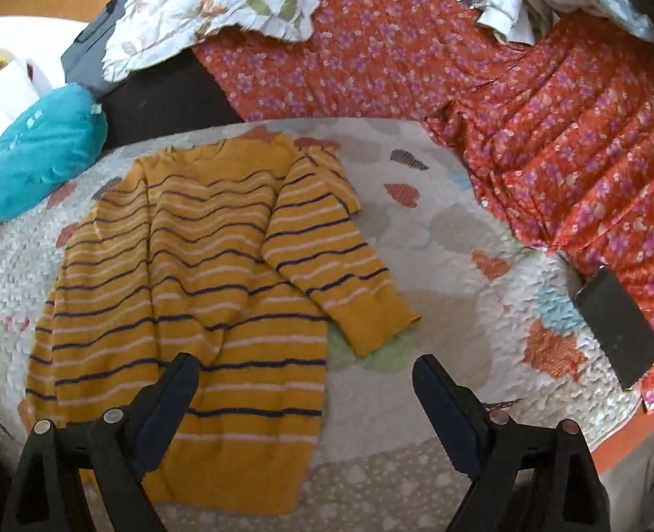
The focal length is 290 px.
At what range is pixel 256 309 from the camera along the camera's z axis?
0.791 ft

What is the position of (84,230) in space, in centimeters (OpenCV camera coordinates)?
(-33.5, -5.4, 29.1)

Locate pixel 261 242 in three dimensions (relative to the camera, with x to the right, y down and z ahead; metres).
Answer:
(-0.070, -0.025, 0.299)

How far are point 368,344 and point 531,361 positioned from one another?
0.177 m

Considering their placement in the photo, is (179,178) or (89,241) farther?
(179,178)

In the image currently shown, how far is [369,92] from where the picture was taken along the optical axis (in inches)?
21.70

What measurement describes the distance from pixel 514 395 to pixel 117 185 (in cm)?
61.0

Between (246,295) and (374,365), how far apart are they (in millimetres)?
129

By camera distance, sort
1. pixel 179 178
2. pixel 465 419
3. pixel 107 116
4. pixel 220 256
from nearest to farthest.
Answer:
pixel 465 419 < pixel 220 256 < pixel 179 178 < pixel 107 116

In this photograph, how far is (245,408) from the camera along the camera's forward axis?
7.23 inches

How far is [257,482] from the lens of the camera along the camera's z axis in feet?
0.490

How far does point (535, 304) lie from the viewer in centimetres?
28.0

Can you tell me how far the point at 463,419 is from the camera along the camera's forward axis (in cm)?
6.8

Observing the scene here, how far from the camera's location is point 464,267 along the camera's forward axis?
1.060ft

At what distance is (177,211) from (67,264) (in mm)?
166

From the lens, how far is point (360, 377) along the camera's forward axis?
224mm

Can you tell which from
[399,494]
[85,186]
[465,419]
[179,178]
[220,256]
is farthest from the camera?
[85,186]

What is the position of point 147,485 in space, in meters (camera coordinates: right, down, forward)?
(-0.125, 0.157, 0.129)

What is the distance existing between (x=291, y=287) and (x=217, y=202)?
166 mm

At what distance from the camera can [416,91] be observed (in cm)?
54.3

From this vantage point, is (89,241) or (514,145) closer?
(89,241)

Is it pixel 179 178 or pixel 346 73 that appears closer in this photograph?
pixel 179 178

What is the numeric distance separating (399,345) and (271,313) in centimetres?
11.8
